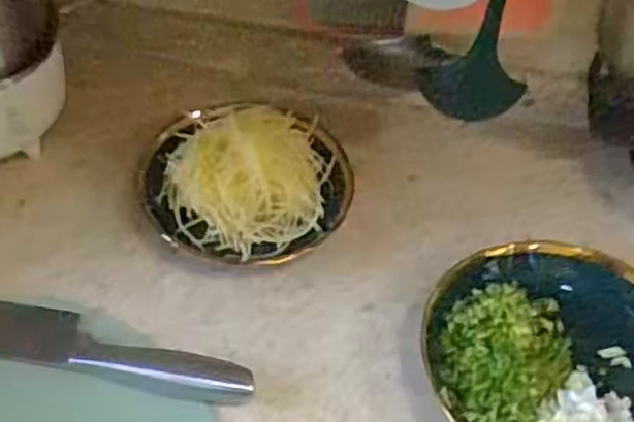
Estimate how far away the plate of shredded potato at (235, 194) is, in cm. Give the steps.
Edge pixels: (141, 183), (354, 183)
Physical size ≈ 16.9 cm
Apparent size = 354 − 141 = 213 px
Focal length ≈ 780 px
Distance = focal length × physical size / apparent size = 780 × 16.9 / 213 = 61.9 cm
